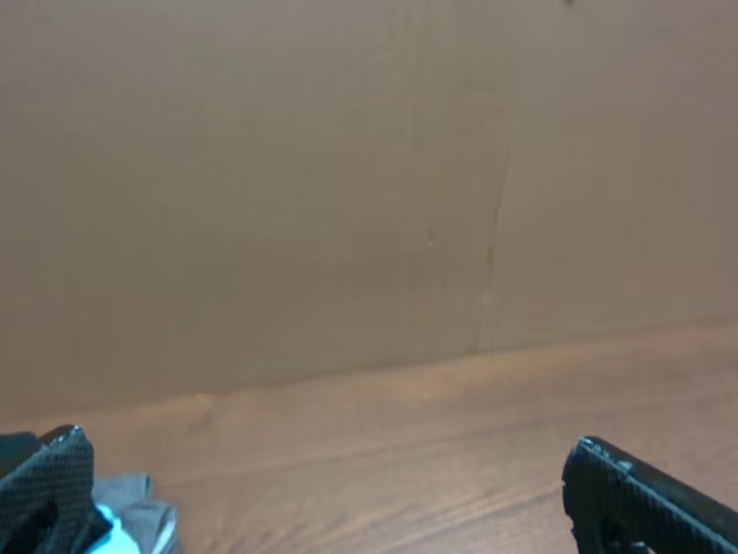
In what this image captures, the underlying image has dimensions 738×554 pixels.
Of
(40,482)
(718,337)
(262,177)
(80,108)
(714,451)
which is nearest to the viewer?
(40,482)

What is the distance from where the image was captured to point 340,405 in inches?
28.75

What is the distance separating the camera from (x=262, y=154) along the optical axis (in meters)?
0.593

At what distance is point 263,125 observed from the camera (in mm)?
577

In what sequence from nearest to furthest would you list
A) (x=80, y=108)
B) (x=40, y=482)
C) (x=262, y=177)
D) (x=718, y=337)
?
1. (x=40, y=482)
2. (x=80, y=108)
3. (x=262, y=177)
4. (x=718, y=337)

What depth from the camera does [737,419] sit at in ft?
2.374

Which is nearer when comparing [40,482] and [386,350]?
[40,482]

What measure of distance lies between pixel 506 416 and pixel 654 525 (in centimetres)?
68.4

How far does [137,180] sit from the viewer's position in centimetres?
56.9

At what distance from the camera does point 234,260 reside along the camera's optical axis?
0.651 metres

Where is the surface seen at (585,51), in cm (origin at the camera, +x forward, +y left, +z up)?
(63.8, -26.7, 28.0)

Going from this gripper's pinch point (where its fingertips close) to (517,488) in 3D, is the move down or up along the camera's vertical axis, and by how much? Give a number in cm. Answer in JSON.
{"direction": "down", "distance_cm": 22.0}

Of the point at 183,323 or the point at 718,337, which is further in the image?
the point at 718,337

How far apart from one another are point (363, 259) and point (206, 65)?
12.41 inches

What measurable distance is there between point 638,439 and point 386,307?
14.92 inches

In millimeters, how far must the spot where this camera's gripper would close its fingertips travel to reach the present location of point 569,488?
46

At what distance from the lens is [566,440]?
68.2 cm

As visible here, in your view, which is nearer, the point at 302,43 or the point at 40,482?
the point at 40,482

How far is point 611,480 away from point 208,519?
57.9cm

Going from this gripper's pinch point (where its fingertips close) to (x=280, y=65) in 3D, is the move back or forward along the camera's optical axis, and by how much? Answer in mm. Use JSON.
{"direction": "forward", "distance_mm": 455}

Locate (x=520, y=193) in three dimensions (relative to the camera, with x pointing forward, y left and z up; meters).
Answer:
(0.715, -0.210, 0.117)

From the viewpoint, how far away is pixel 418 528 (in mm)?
557

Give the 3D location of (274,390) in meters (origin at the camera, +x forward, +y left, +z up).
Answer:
(0.758, 0.146, -0.173)

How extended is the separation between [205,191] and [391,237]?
0.255 meters

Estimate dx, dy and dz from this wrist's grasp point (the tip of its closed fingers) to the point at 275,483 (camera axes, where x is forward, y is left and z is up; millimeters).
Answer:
(510, 107, -220)

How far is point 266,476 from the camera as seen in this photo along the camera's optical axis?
0.613 meters

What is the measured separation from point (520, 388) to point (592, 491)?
72.1 centimetres
